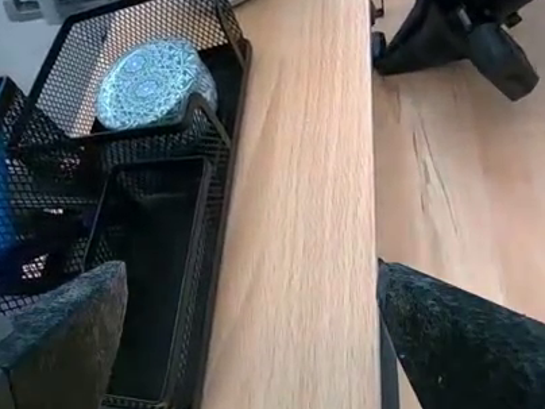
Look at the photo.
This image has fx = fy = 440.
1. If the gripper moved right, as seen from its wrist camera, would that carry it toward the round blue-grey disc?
no
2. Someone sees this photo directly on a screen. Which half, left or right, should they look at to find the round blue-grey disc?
left
